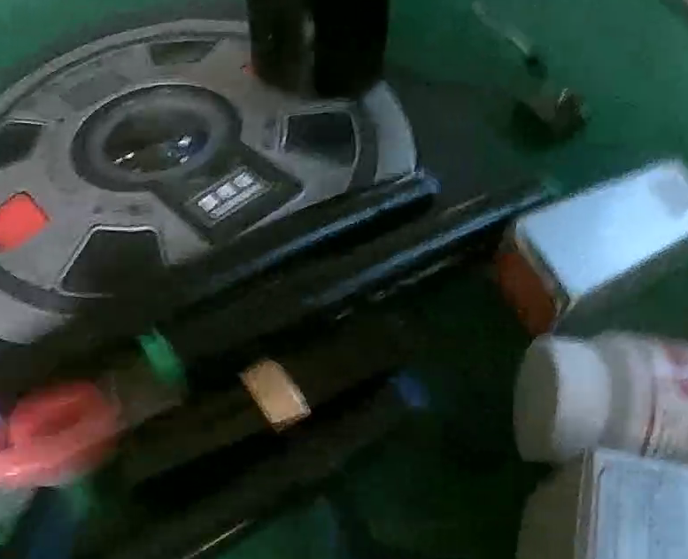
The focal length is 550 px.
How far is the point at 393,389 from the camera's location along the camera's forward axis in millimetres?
127

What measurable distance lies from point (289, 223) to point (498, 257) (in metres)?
0.061

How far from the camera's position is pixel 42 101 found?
7.87 inches

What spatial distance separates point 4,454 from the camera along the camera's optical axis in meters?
0.105

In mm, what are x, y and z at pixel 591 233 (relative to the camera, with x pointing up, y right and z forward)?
(14, 68, 137)

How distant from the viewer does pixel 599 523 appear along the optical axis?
3.56 inches

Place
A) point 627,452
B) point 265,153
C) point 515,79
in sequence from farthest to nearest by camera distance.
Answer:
point 515,79 → point 265,153 → point 627,452

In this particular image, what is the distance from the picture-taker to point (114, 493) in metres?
0.113

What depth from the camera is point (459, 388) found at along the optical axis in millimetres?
138

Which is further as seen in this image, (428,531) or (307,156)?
(307,156)

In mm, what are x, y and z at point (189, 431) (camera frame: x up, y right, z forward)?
(-32, -32, 109)

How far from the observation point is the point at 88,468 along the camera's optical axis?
11.3 centimetres

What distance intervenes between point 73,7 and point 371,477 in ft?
0.951

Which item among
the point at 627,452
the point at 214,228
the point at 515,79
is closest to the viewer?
the point at 627,452

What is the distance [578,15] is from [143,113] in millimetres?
266

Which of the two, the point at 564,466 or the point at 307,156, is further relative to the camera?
the point at 307,156

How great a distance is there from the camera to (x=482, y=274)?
16.1cm

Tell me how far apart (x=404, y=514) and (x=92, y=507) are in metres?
0.074

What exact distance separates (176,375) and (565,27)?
0.288 meters

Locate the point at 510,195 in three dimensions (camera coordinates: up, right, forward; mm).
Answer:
(27, 53, 165)

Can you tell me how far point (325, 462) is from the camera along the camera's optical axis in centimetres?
11.7

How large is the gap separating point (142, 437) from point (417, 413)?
67mm

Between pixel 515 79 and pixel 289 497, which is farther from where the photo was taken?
pixel 515 79
